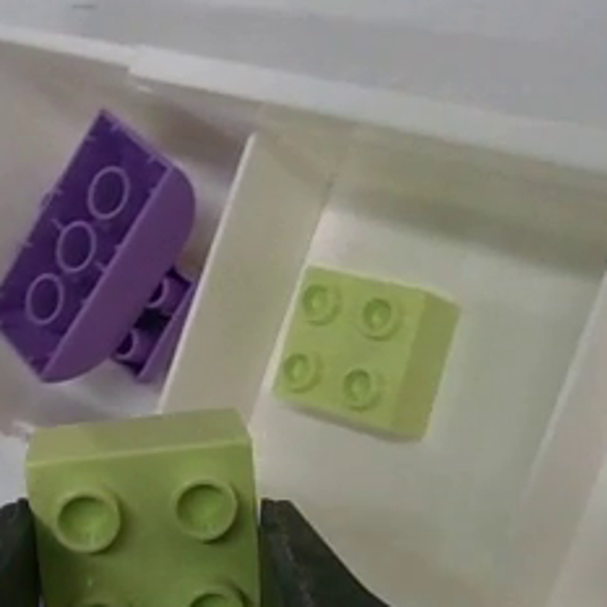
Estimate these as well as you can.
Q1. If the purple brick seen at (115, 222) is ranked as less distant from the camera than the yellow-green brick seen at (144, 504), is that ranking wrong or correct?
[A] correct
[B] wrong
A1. [B]

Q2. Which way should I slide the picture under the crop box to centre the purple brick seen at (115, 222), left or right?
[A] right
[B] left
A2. [A]

